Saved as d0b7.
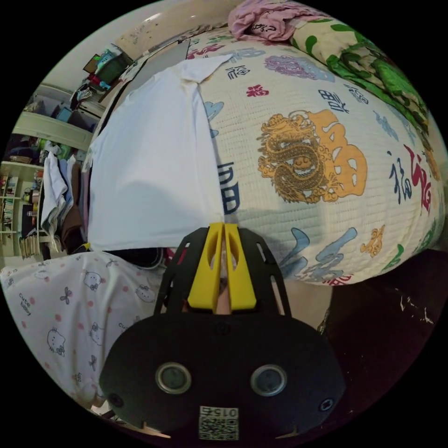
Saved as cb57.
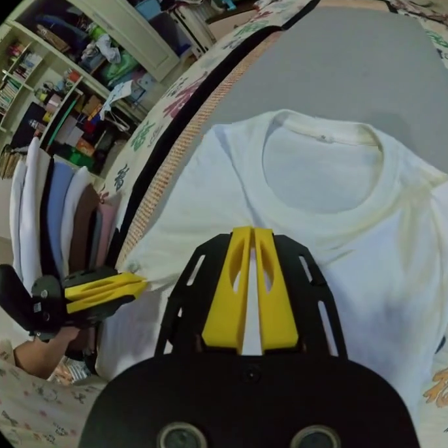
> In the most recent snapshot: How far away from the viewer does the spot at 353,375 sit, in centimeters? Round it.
Approximately 3 centimetres
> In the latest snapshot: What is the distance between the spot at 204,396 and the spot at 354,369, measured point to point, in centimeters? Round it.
Approximately 5 centimetres
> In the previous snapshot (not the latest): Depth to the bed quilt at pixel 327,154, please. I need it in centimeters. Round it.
Approximately 19 centimetres
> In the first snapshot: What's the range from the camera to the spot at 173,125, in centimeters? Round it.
Approximately 28 centimetres
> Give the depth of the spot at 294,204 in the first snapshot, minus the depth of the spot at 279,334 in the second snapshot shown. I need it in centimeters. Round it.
17 centimetres
